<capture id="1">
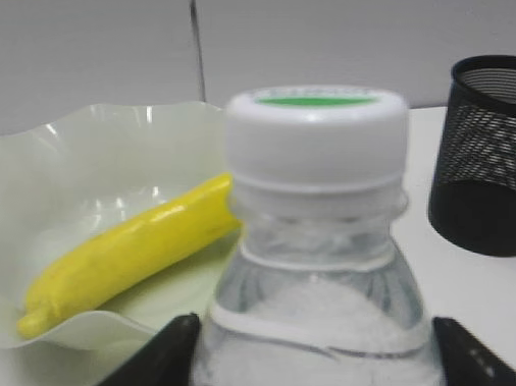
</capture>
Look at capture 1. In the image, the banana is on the left.
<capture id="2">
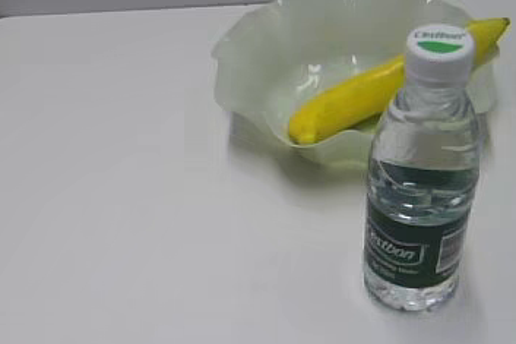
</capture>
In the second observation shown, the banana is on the right.
